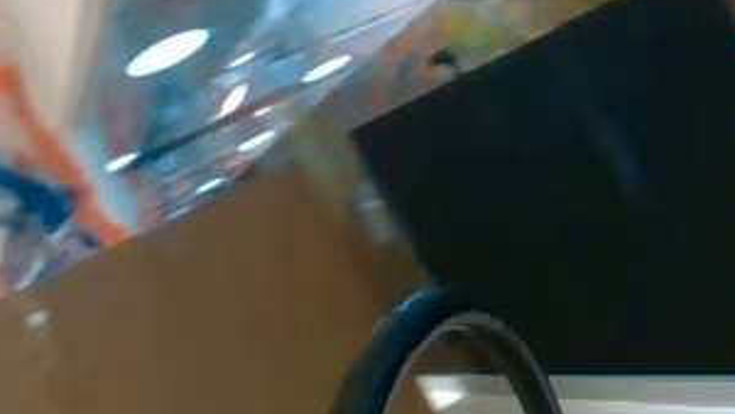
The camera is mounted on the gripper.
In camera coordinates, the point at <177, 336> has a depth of 100.0 cm.
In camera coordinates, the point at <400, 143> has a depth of 120.5 cm.
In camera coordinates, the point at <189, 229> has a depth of 104.3 cm.
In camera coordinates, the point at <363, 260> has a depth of 113.9 cm.
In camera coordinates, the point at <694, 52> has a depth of 135.4 cm.
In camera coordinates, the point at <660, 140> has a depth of 130.2 cm.
